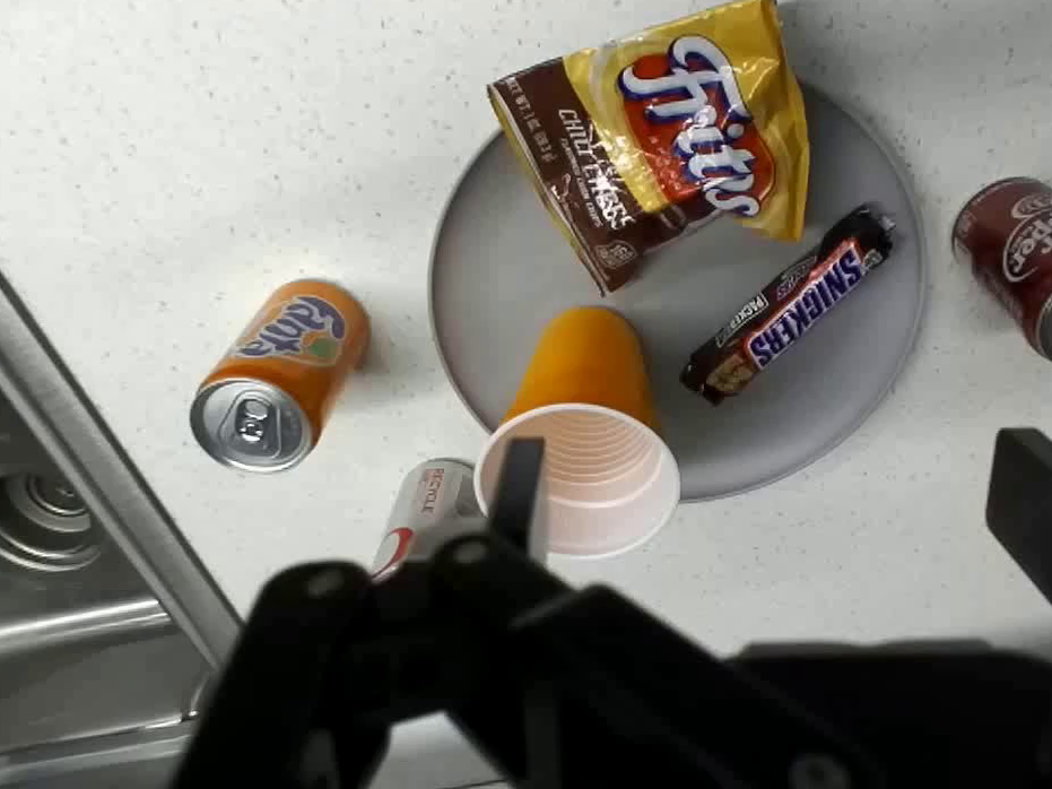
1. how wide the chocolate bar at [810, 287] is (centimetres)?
About 3.2 cm.
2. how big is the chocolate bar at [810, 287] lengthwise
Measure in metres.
I'd guess 0.135 m.
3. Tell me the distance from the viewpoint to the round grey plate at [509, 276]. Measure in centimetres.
Estimated at 44.6 cm.
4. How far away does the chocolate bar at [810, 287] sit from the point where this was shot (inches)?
The camera is 16.5 in from the chocolate bar at [810, 287].
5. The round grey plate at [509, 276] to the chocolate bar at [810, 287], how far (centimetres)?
It's about 15.9 cm.
